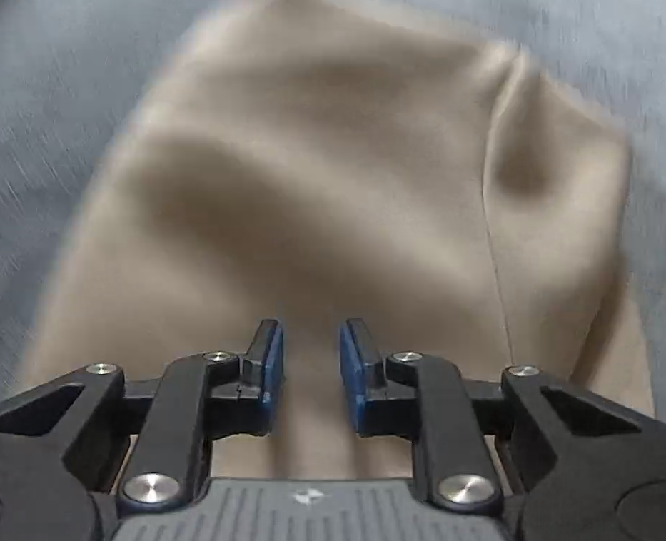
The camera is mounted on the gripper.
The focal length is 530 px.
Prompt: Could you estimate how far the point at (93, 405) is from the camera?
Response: 7.5 centimeters.

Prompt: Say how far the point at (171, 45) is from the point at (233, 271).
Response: 24.5 centimeters.

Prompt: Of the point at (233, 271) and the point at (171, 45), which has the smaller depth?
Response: The point at (233, 271).

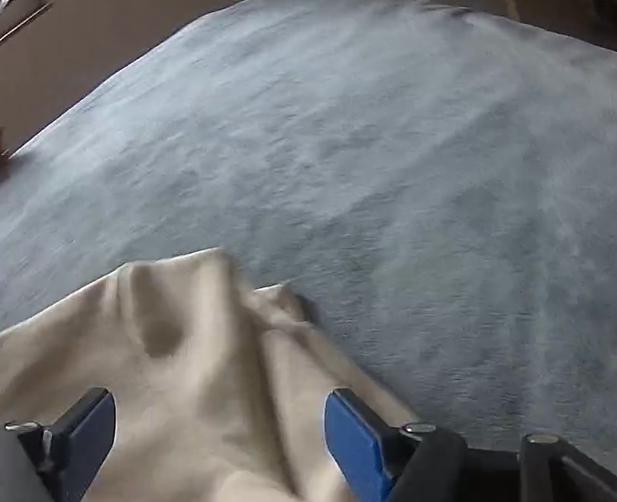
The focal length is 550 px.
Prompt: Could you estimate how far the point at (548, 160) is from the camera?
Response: 35.8 centimeters.

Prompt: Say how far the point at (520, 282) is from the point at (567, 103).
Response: 18.4 centimeters.

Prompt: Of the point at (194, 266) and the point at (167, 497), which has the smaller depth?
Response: The point at (167, 497).

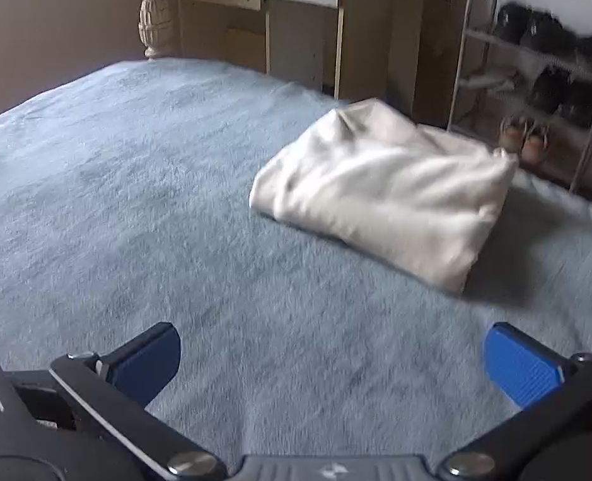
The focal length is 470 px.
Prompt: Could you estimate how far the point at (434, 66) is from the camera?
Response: 143.8 centimeters.

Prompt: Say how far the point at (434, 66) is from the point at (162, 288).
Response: 131.0 centimeters.

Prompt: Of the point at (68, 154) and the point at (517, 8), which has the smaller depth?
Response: The point at (68, 154).

